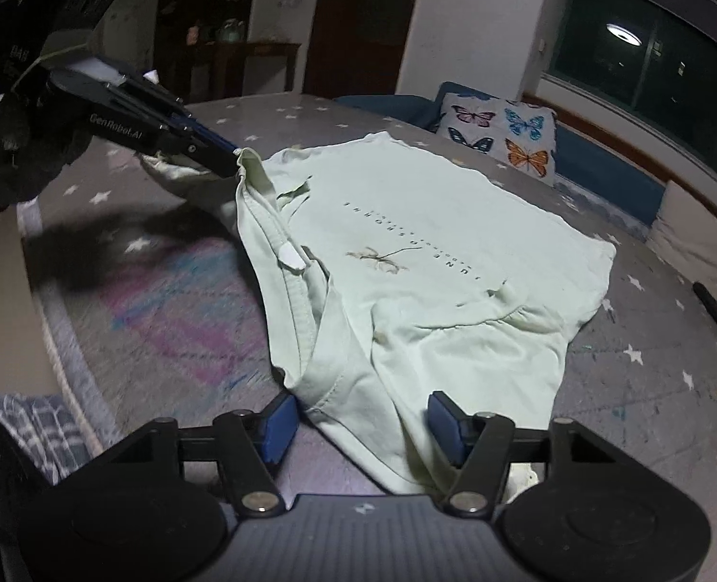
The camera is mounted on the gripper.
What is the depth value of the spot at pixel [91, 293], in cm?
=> 19.4
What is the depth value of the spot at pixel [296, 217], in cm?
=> 30.0
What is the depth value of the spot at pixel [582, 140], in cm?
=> 145.2
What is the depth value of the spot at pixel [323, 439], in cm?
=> 14.1
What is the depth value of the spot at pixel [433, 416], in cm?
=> 12.7
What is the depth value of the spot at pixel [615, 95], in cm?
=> 173.8
